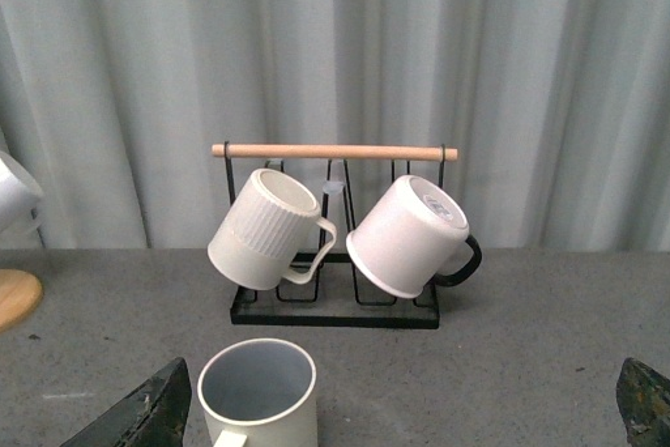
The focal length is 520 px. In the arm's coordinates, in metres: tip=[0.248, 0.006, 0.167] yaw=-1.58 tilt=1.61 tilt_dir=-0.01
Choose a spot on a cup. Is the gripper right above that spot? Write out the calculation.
Cup: at (257, 429)
Going straight down, the gripper lands: below the picture
Offset right in the picture ≈ -0.072 m
Offset up in the picture ≈ 0.160 m
Picture right, in the arm's axes = (cos(yaw), sin(yaw)) = (cos(-1.58), sin(-1.58)) = (-0.009, -1.000)
Picture up, in the arm's axes = (-sin(yaw), cos(yaw)) = (1.000, -0.009)
Move = offset right × picture right + offset up × picture up = -0.072 × (-0.009, -1.000) + 0.160 × (1.000, -0.009) = (0.161, 0.071) m
Goal = tip + move = (0.248, 0.006) + (0.161, 0.071) = (0.409, 0.077) m
Distance to move = √(0.161² + 0.071²) = 0.176 m
Lined up (within 0.02 m)? 0.176 ≥ 0.02, so no
